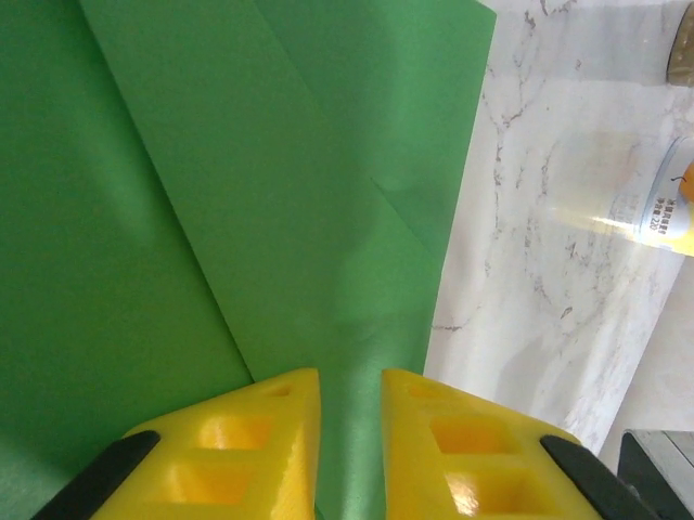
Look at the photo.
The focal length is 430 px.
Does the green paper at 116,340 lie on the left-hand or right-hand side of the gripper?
left
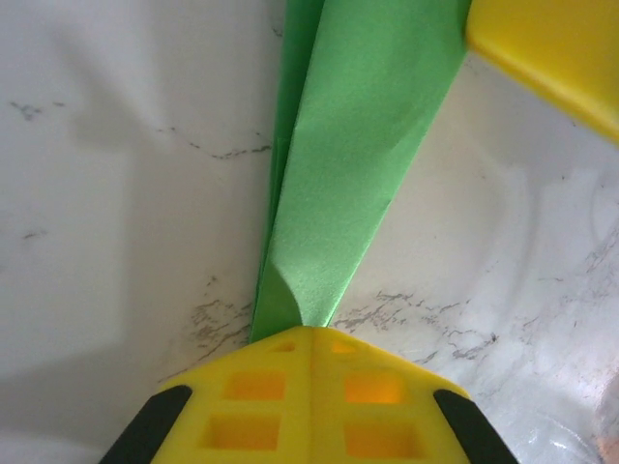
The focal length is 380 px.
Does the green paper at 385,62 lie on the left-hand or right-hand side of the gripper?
right
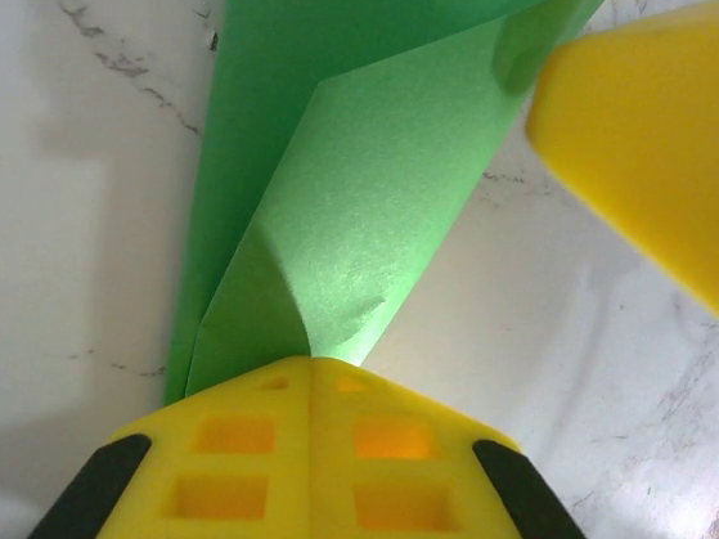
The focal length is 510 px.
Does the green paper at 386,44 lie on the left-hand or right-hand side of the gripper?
right
